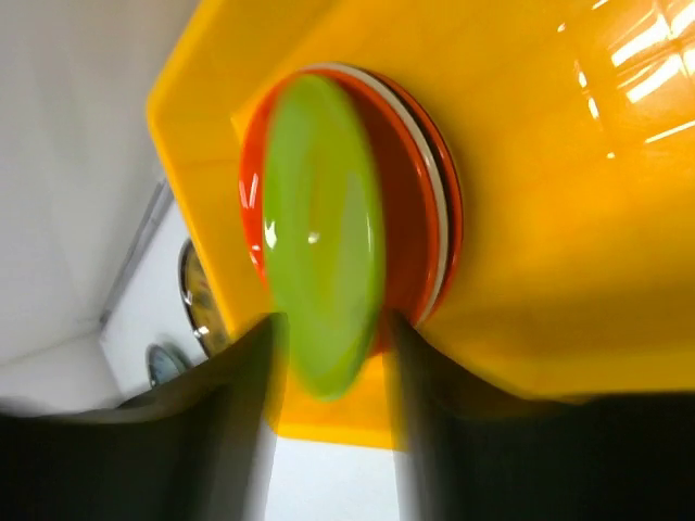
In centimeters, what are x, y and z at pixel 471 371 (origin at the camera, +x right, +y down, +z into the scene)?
(2.8, 2.4, 9.7)

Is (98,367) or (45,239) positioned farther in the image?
(98,367)

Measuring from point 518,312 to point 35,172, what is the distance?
37.5 cm

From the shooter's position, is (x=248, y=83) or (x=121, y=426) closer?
(x=121, y=426)

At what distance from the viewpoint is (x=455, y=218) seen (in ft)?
0.60

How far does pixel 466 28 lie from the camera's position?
0.617 ft

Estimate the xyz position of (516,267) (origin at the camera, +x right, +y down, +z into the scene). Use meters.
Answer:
(0.079, 0.002, 0.202)

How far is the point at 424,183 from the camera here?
6.70 inches

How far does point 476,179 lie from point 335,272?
0.09m

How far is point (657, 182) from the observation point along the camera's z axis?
0.16 meters

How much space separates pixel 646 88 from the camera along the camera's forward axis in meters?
0.15

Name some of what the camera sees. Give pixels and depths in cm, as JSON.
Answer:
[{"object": "bin", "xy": [543, 217], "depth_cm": 18.7}, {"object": "green plate", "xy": [320, 228], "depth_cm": 17.7}]

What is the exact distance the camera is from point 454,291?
9.04 inches

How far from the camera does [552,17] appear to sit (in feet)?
0.54

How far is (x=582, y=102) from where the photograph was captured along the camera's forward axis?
16.5 centimetres

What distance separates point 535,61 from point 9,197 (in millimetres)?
405

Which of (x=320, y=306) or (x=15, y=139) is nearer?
(x=320, y=306)

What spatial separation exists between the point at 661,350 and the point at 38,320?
0.79m
